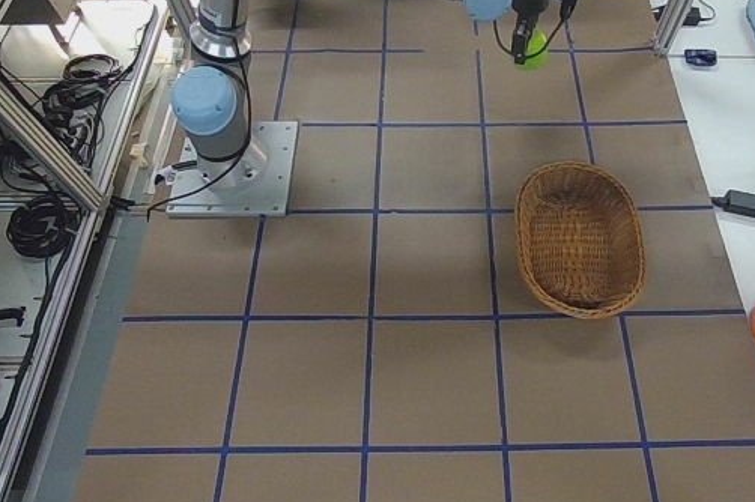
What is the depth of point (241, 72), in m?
1.097
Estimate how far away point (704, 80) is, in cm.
146.8
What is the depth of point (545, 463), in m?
0.933
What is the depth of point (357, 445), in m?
0.949
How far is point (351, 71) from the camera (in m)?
1.393
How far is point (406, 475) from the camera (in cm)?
92.7
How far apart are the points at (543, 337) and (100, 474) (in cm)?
80.2
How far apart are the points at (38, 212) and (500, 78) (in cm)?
167.3
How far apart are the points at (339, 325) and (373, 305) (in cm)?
7.6
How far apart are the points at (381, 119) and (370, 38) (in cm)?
28.1
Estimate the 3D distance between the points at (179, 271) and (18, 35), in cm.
207.0
